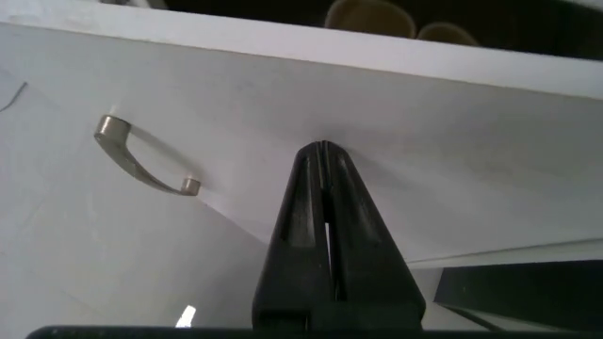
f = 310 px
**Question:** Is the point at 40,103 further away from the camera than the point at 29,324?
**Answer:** yes

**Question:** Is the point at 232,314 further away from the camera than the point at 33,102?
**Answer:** no

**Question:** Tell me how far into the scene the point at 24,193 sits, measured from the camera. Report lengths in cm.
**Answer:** about 89.5 centimeters

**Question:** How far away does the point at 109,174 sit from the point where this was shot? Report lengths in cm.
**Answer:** about 89.7 centimeters

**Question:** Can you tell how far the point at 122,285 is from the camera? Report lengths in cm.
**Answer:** about 79.3 centimeters

